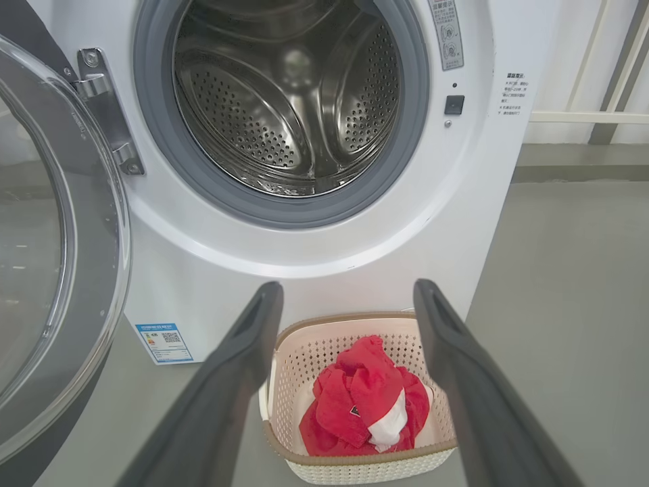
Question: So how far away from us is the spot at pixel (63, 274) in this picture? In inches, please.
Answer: 12.6 inches.

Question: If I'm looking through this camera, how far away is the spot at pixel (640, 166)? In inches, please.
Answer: 49.7 inches.

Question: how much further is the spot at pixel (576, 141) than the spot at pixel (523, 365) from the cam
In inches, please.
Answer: 34.9 inches.

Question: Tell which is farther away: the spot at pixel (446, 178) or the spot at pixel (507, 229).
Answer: The spot at pixel (507, 229).

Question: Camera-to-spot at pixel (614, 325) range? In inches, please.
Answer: 27.0 inches.

